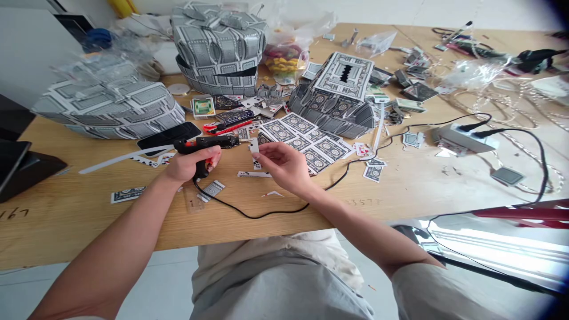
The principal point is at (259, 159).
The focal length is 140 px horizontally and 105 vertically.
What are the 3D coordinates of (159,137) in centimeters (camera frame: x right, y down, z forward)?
(-27.2, -7.9, 37.7)

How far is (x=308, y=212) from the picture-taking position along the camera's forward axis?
0.308 meters

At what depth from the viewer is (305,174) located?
24.1 centimetres

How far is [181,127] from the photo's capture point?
0.405m

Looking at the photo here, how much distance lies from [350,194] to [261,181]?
0.216m

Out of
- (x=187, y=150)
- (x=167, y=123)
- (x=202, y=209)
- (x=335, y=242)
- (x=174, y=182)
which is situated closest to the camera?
(x=187, y=150)

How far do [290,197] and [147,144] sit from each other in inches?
16.09

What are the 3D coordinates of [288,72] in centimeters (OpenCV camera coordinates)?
(9.9, -39.9, 48.1)

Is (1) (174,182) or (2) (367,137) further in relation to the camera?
(2) (367,137)

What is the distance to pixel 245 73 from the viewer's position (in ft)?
1.586

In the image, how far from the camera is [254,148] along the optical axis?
0.265m

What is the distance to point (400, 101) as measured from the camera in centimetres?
47.9

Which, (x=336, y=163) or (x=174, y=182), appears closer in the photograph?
(x=174, y=182)

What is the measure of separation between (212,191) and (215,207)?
46mm

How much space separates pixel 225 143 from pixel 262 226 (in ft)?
0.757

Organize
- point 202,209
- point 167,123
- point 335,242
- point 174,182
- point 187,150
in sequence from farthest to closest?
1. point 335,242
2. point 167,123
3. point 202,209
4. point 174,182
5. point 187,150

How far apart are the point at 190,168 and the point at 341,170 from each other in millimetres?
345

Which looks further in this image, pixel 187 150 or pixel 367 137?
pixel 367 137

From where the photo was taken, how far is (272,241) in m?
0.364

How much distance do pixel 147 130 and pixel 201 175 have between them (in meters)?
0.218

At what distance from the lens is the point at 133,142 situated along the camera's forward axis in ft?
1.163

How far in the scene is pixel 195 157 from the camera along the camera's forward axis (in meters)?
0.217

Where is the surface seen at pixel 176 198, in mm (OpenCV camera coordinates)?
(-181, 112, 301)
